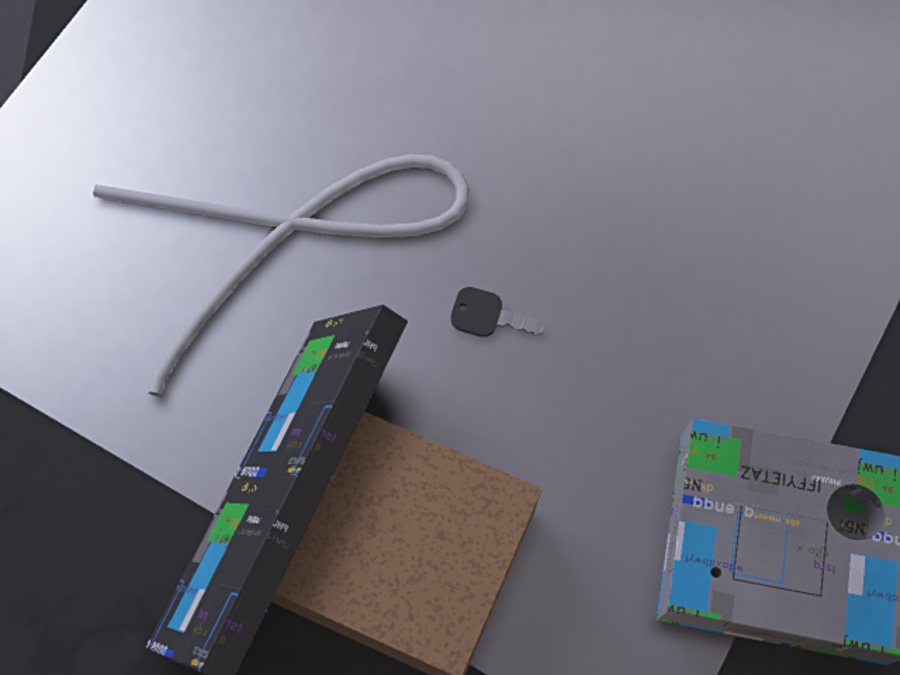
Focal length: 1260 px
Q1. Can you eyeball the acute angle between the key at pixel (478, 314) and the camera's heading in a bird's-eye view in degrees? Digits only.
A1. 74

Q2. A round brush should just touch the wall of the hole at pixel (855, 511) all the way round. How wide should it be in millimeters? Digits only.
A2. 25

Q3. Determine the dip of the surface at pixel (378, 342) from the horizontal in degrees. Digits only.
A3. 32

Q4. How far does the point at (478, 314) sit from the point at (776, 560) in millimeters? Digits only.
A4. 181

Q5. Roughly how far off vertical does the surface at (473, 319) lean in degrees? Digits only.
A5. 90

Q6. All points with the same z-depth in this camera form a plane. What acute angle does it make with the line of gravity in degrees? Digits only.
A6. 70

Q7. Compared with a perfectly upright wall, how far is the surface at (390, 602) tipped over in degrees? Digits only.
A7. 90

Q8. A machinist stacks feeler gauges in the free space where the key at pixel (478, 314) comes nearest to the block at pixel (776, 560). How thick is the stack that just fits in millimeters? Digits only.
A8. 83

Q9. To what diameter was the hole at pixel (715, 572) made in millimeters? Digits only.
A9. 5

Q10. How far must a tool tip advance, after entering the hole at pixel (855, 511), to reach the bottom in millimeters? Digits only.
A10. 21

